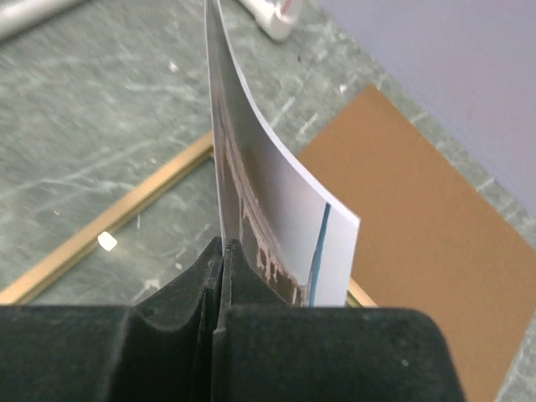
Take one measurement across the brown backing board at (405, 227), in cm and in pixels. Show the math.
Actual span ≈ 40.5 cm
Endpoints: (317, 136), (518, 343)
Apparent span = sqrt((518 - 317)^2 + (343 - 136)^2) = 289 px
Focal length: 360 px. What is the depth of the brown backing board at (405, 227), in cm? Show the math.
Depth = focal length * actual span / apparent span = 360 * 40.5 / 289 = 50.4 cm
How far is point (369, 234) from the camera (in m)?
0.49
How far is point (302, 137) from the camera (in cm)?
50.3
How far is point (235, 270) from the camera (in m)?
0.11
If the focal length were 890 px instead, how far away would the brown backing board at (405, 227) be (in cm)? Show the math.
Depth = focal length * actual span / apparent span = 890 * 40.5 / 289 = 124.7 cm
